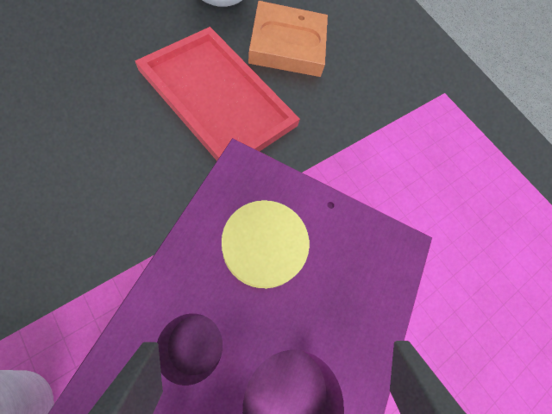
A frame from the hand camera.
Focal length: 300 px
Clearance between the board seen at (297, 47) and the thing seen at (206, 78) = 0.010 meters
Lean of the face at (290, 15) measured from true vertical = 90°
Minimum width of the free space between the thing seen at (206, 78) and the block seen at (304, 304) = 0.011 meters
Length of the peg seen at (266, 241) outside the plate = 0.009 meters
